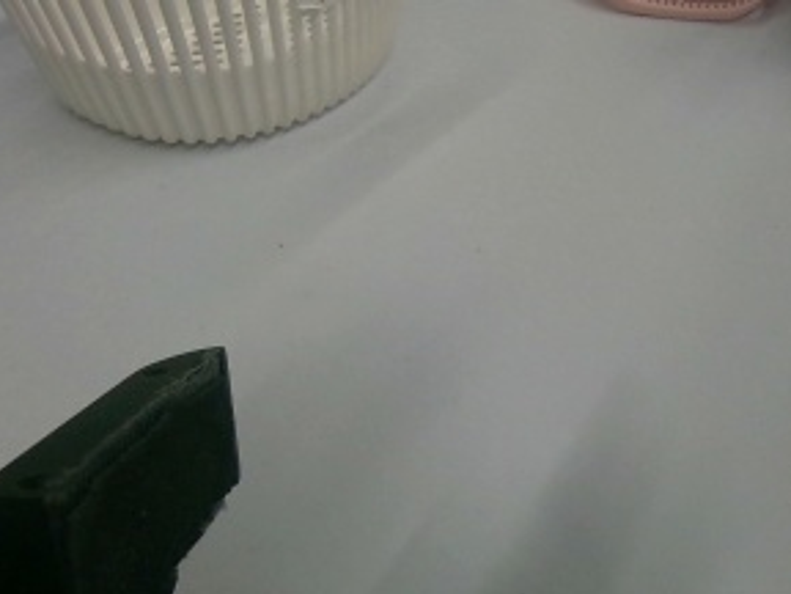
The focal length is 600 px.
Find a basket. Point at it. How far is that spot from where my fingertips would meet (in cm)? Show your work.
Where the fingertips would meet: at (520, 369), depth ≈ 11.4 cm
Basket: at (171, 70), depth ≈ 19.5 cm
Ahead = object depth - fingertip depth = 19.5 - 11.4 = 8.1 cm
Right of the fingertips ≈ -10.8 cm
Down from the fingertips ≈ -9.3 cm
Straight-line distance = sqrt(ahead^2 + right^2 + down^2) = sqrt(8.1^2 + (-10.8)^2 + (-9.3)^2) = 16.4 cm
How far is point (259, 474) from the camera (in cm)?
15.2
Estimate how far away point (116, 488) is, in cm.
6.4
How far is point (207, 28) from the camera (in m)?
0.19
